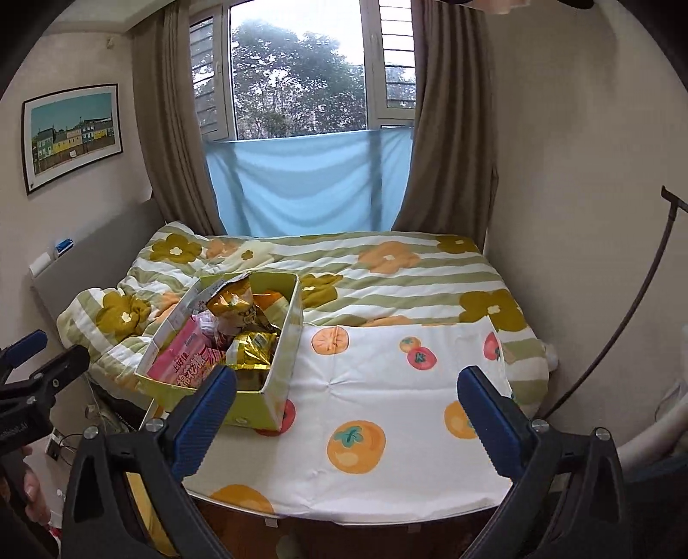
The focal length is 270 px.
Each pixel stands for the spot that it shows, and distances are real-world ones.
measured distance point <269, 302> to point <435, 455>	0.395m
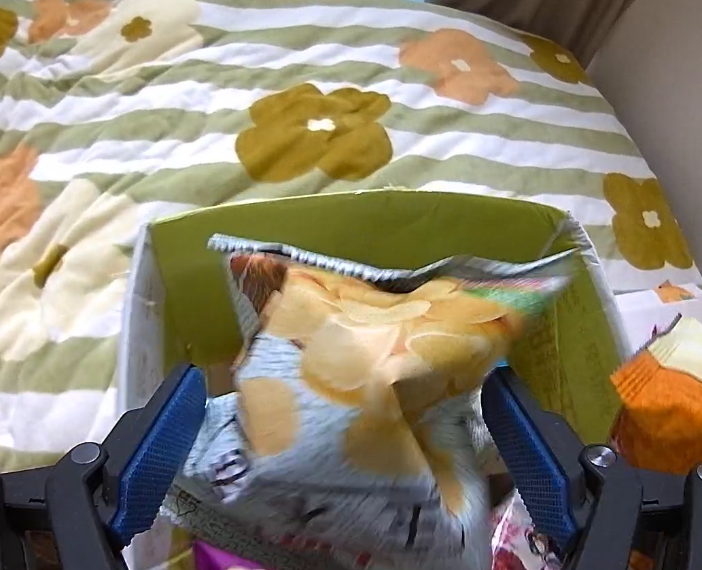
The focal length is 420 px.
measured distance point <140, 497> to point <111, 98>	0.747m
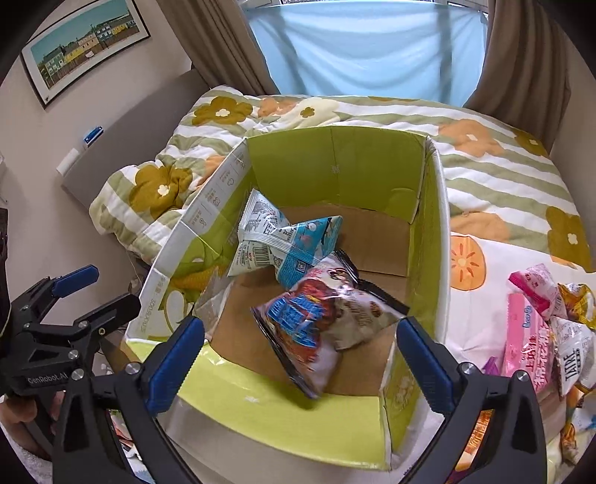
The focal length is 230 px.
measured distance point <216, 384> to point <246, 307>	0.119m
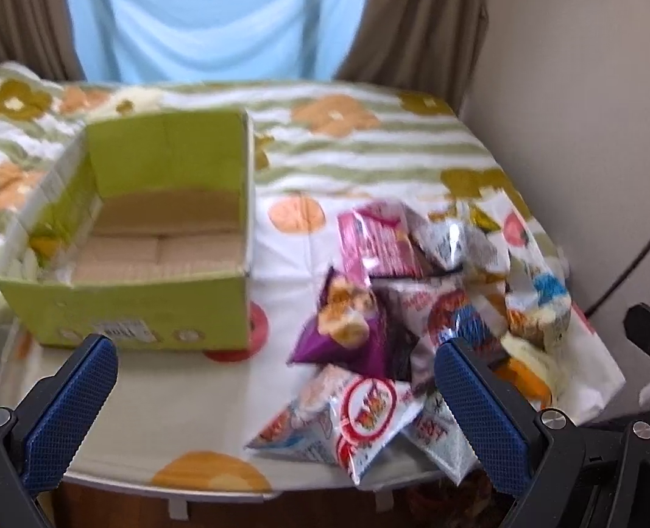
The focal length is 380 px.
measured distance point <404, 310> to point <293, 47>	1.510m
